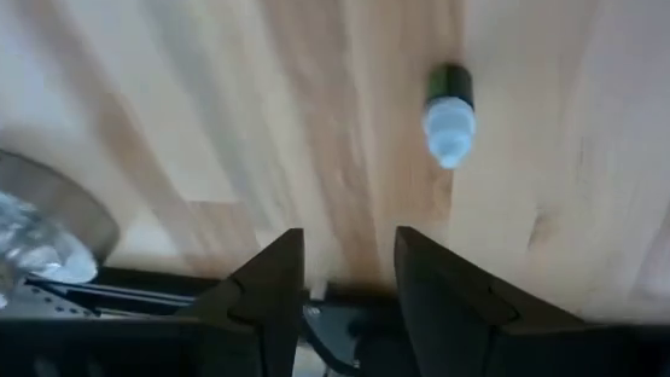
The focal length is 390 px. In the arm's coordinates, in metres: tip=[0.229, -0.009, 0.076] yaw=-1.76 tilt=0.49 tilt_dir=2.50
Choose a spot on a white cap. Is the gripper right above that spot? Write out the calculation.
White cap: pixel (449, 119)
Spot straight below the gripper: (388, 76)
Gap right in the picture ≈ 0.026 m
Gap up in the picture ≈ 0.002 m
Picture right, in the arm's axes = (cos(yaw), sin(yaw)) = (cos(-1.76), sin(-1.76)) = (-0.188, -0.982)
Picture up, in the arm's axes = (-sin(yaw), cos(yaw)) = (0.982, -0.188)
Move = gap right * picture right + gap up * picture up = 0.026 * (-0.188, -0.982) + 0.002 * (0.982, -0.188) = (-0.003, -0.026) m
Target = tip + move = (0.229, -0.009) + (-0.003, -0.026) = (0.226, -0.035) m
Length of the move = sqrt((-0.003)^2 + (-0.026)^2) = 0.026 m
Lined up (within 0.02 m)? 0.026 >= 0.02, so no
